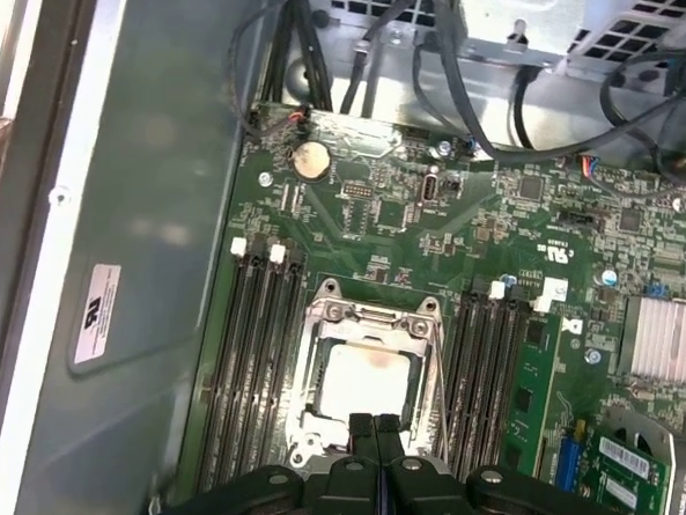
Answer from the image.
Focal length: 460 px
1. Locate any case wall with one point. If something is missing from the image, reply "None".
[131, 206]
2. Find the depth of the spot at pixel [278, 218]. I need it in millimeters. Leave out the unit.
254
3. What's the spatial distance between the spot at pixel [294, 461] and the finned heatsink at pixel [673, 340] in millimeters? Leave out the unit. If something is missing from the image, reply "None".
211
